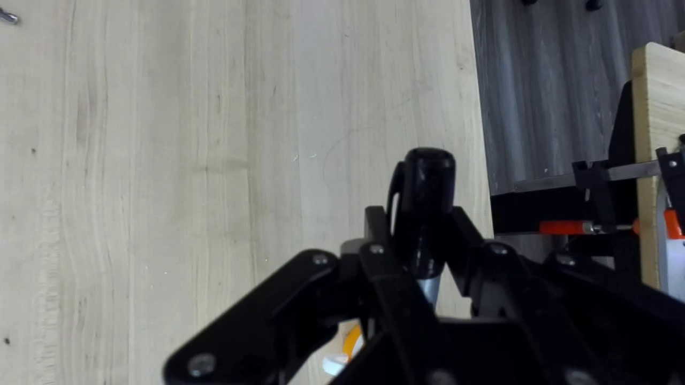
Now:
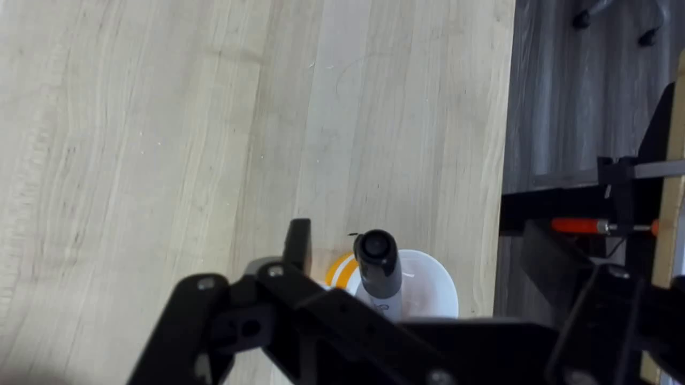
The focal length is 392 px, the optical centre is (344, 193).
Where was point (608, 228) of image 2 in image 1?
[593, 228]
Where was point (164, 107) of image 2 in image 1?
[163, 235]
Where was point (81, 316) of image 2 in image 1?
out of view
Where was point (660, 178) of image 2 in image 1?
[633, 180]
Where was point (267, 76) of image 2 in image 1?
[256, 179]
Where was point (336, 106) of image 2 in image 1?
[326, 191]
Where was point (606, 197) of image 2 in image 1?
[586, 199]
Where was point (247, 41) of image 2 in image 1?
[230, 150]
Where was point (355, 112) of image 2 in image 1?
[345, 193]
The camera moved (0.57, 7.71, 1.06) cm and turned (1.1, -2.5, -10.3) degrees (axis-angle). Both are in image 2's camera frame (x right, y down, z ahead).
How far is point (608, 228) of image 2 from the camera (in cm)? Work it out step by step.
Same point in image 1: (593, 228)
Lens distortion: small
With the camera's turn undone = (593, 228) rotated by (-1.1, 2.5, 10.3) degrees = (607, 284)
Disparity in y = 284 - 228 = 56 px
Pixels from centre = 284 - 193 = 91 px
Depth = (focal length * move down - pixels from centre * move ahead) / disparity = (392 * 7.71 - 91 * 1.06) / 56 = (3022.32 - 96.46) / 56 = 2925.86 / 56 = 52.2 cm
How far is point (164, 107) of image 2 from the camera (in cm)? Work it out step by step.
Same point in image 1: (163, 235)
Lens distortion: small
With the camera's turn undone = (163, 235) rotated by (-1.1, 2.5, 10.3) degrees = (178, 211)
Disparity in y = 211 - 107 = 104 px
Pixels from centre = 211 - 193 = 18 px
Depth = (focal length * move down - pixels from centre * move ahead) / disparity = (392 * 7.71 - 18 * 1.06) / 104 = (3022.32 - 19.08) / 104 = 3003.24 / 104 = 28.9 cm
